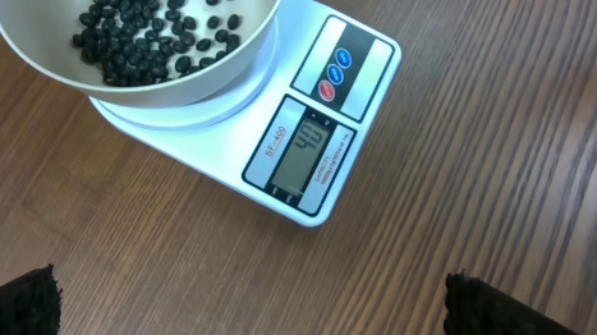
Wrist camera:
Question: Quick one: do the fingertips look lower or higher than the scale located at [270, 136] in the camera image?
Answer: lower

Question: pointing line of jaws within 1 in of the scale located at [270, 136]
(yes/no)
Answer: no

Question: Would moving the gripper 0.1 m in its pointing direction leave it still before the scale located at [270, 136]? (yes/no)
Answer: yes

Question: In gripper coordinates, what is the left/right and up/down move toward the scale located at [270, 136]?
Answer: 0.2 in right and 1.7 in down

